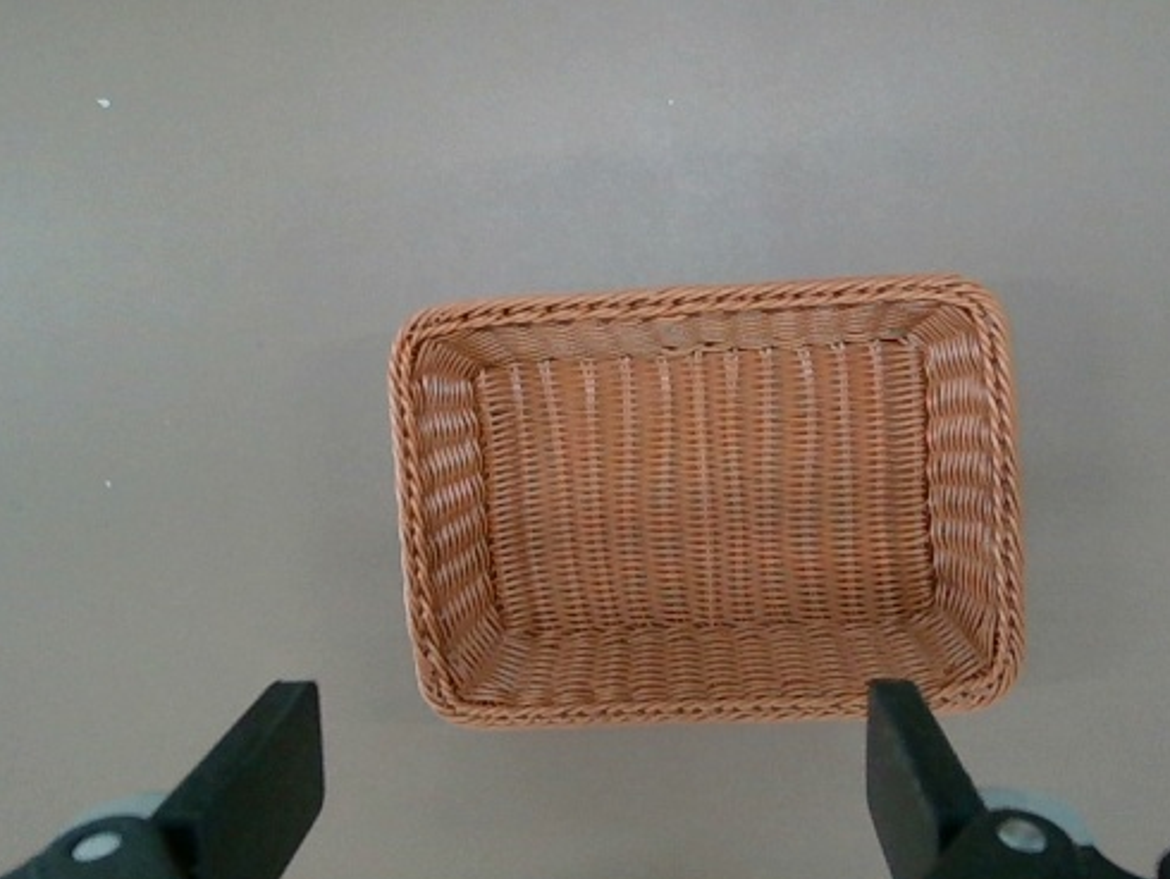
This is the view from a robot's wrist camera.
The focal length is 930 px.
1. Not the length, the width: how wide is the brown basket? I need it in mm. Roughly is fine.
Side to side, the width of the brown basket is about 242 millimetres.
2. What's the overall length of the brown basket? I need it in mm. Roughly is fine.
The real-world length of the brown basket comes to approximately 342 millimetres.
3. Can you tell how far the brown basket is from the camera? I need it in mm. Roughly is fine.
The z-distance from the camera to the brown basket is 577 millimetres.
